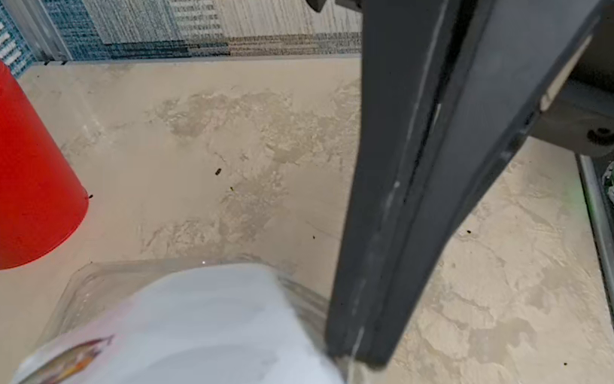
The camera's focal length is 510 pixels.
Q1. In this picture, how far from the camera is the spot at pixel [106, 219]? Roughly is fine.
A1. 52 cm

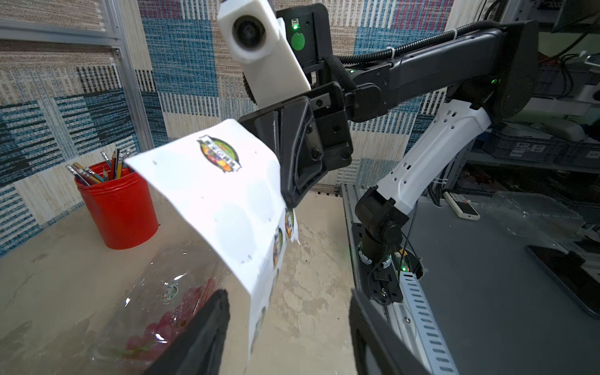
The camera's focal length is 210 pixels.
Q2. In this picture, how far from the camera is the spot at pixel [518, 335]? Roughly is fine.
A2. 35 cm

